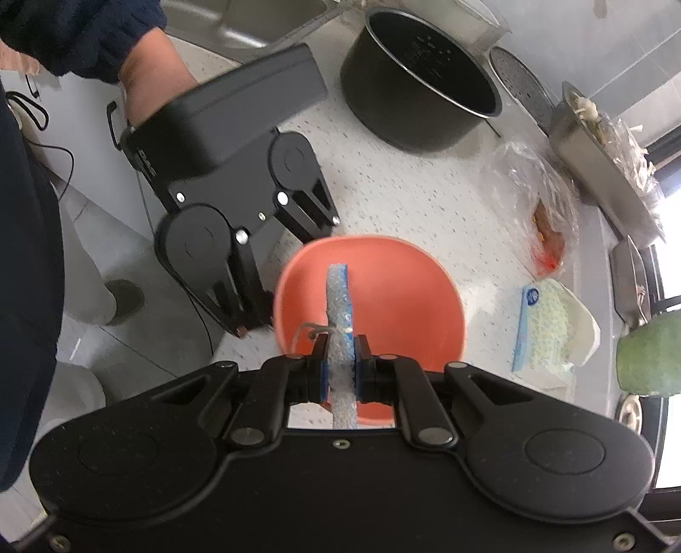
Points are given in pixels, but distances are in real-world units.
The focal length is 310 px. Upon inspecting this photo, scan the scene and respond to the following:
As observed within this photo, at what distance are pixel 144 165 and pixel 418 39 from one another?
0.431 metres

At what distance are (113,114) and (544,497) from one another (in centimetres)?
59.7

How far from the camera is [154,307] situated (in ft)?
2.804

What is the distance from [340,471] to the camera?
46mm

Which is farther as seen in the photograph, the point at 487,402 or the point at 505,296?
the point at 505,296

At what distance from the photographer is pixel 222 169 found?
0.160m

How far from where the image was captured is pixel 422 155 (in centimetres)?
38.9

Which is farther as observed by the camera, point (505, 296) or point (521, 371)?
point (505, 296)

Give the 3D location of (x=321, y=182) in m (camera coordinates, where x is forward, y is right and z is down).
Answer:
(0.219, -0.014, -0.057)

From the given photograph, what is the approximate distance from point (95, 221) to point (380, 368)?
45.05 inches

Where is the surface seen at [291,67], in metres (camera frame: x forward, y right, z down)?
(0.120, -0.022, -0.087)

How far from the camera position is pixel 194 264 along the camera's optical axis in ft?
0.502

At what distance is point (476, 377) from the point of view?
0.257 feet

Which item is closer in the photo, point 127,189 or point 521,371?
point 521,371

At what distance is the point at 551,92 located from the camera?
0.556 m

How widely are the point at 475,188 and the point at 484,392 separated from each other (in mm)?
401

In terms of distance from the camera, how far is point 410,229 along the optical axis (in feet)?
1.110

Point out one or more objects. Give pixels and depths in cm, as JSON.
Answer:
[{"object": "sponge", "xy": [339, 298], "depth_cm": 12.8}]
